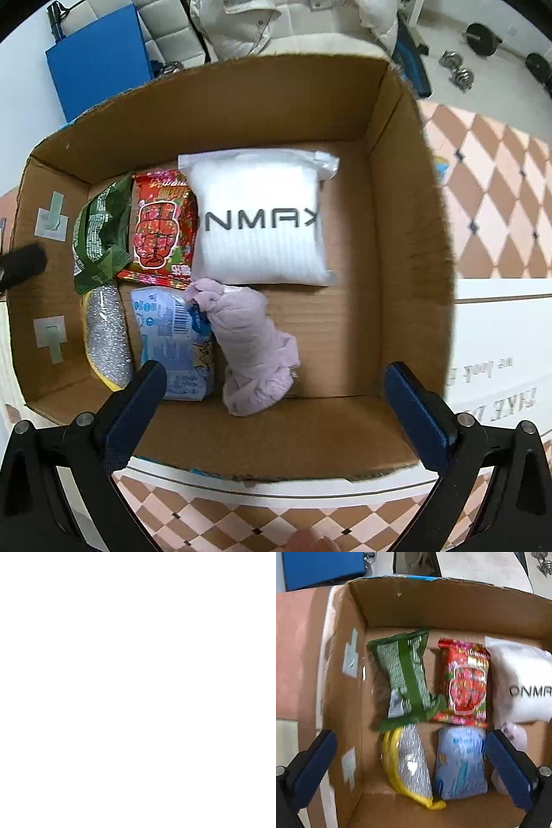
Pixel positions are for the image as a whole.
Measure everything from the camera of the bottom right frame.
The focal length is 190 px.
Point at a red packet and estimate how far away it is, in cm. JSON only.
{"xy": [466, 682], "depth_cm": 22.4}
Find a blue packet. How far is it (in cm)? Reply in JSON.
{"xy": [460, 768], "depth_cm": 20.2}
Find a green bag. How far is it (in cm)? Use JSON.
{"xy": [407, 679], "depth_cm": 20.2}
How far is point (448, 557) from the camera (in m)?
0.633
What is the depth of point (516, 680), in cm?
20.3
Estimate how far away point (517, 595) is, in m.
0.175
